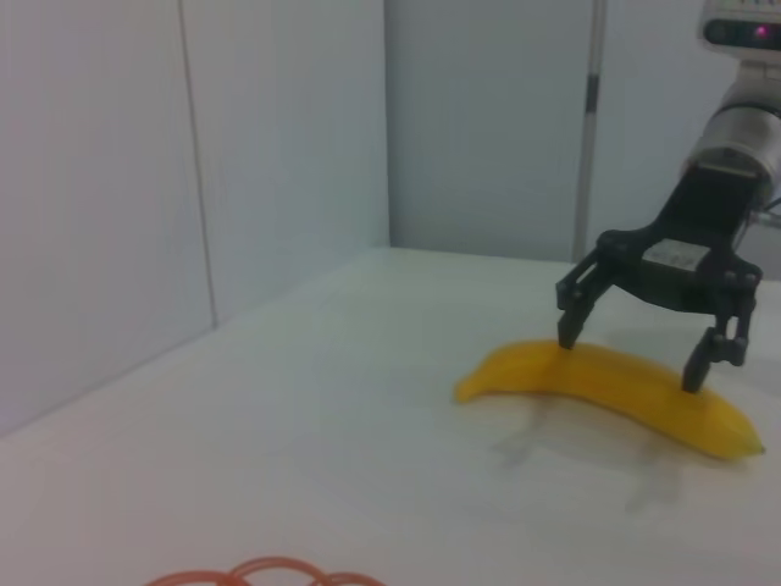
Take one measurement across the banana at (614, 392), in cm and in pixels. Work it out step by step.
True size: about 16.6 cm
Endpoints: (481, 363), (750, 422)
Apparent size = sqrt((750 - 481)^2 + (422 - 363)^2) = 275 px
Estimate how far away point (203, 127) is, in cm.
61.1
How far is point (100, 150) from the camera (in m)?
0.520
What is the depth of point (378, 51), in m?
0.863
